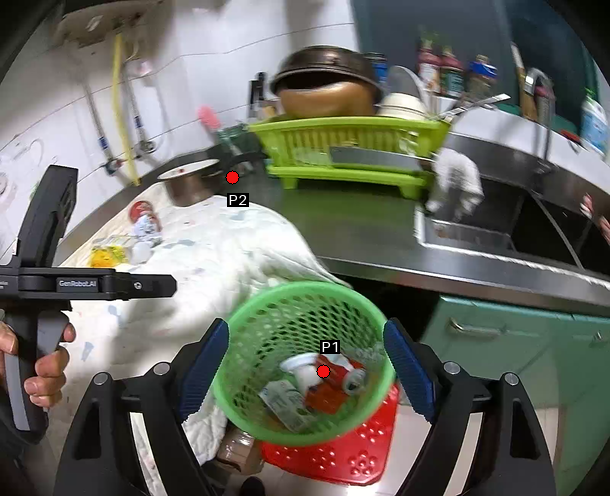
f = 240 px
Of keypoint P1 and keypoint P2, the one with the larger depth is keypoint P2.
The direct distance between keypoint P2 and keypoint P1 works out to 64.6 cm.
